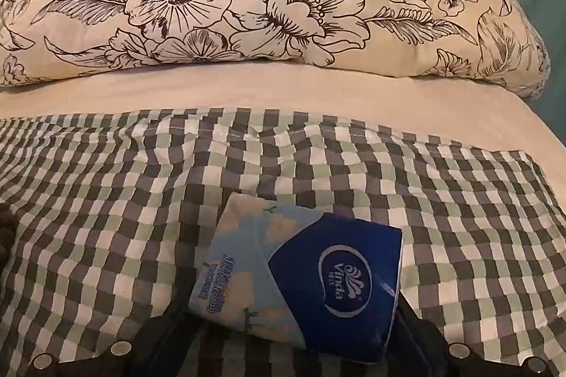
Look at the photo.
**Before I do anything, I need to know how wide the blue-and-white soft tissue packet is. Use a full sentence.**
Measured across, the blue-and-white soft tissue packet comes to 5.0 cm.

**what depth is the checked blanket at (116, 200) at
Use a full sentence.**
The estimated depth of the checked blanket from the camera is 14.4 cm.

